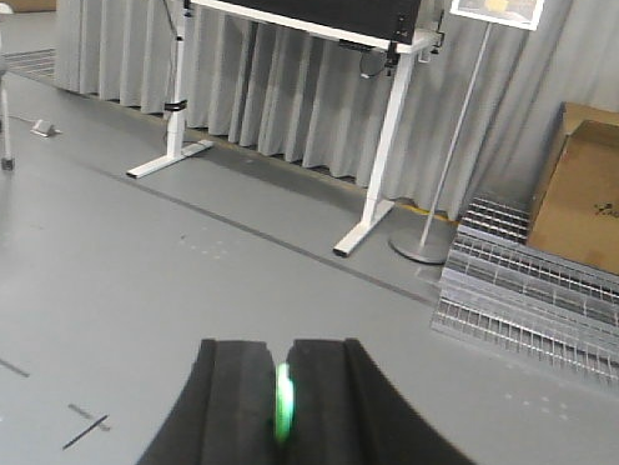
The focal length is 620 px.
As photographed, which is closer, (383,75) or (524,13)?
(524,13)

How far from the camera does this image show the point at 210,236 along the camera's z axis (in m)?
2.406

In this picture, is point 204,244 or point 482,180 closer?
point 204,244

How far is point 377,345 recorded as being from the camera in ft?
6.479

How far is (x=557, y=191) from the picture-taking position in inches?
88.40

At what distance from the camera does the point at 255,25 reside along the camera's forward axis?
3.045 metres

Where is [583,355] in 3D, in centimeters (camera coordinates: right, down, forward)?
(92.5, 41.7, 216.4)

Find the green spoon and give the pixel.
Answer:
(283,404)

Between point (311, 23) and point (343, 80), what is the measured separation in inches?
28.90

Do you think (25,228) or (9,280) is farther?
(25,228)

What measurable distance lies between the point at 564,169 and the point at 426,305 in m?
0.675

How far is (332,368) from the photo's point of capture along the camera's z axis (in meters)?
0.108

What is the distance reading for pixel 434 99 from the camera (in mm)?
2851

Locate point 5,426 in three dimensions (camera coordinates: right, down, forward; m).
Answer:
(-0.701, 0.449, 1.412)

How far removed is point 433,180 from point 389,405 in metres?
2.948

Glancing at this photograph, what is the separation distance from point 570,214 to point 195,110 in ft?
6.600

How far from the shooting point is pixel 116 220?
2.387m

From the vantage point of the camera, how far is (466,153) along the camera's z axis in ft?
9.373
